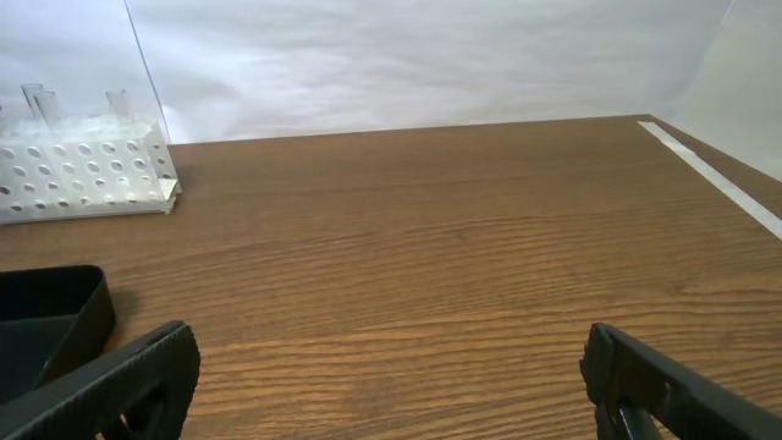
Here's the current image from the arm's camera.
(1) How far must I translate sideways so my jaws align with the tray near column 51, row 309? Use cm. No need to be exact. Just the number. Use signs: + is right.
Solution: -27
(2) What distance along the pointing axis separates the jaws from the rack near column 81, row 180? Use cm. No need to be exact. Just the number.
Solution: 26
(3) What is the projected distance from the fingertips to the tray near column 51, row 309 along the approach direction? Use cm. No need to be exact. Just the number.
Solution: 13
(4) Which direction and how far sideways to align the fingertips with the rack near column 81, row 180? Use cm. No need to be exact. Just the number. Positive means right.
Solution: -32
